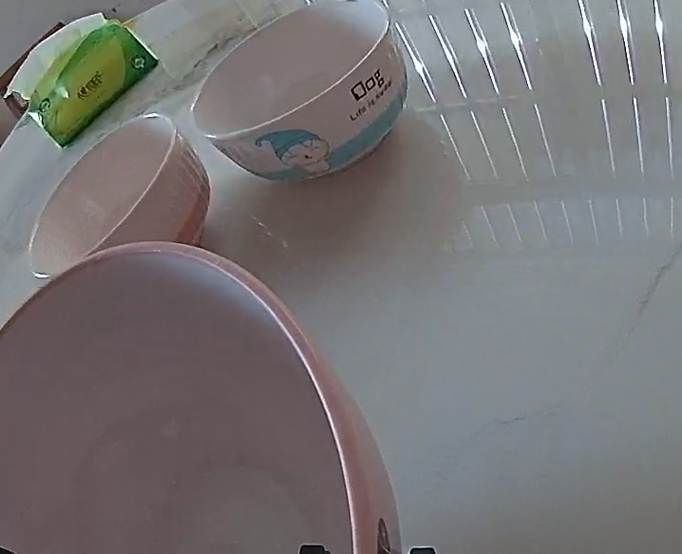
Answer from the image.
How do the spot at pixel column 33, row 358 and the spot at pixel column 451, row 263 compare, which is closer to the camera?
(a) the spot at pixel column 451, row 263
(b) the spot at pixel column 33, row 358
(b)
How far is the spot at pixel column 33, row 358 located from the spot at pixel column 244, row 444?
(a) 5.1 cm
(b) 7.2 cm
(b)
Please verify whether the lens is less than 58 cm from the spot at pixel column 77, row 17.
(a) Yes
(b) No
(b)
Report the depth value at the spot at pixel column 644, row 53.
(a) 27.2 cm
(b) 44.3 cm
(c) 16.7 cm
(a)
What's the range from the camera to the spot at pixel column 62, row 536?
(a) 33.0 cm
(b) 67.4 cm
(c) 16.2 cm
(c)
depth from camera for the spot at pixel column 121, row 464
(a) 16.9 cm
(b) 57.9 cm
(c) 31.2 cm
(a)
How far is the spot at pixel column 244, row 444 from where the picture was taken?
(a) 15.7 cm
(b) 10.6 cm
(a)
